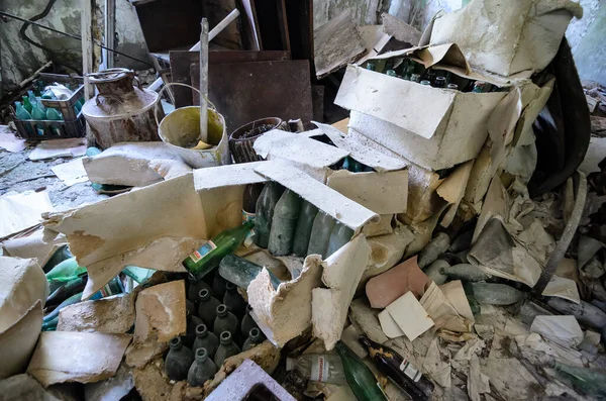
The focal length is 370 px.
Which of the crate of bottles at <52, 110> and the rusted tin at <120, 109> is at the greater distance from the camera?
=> the crate of bottles
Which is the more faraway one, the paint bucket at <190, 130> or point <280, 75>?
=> point <280, 75>
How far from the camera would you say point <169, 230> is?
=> about 1.09 m
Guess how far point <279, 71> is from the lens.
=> about 1.88 m
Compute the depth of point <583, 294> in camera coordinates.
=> about 1.32 m
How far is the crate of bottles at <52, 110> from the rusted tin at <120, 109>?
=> about 0.80 m
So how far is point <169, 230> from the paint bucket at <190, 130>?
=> about 0.61 m
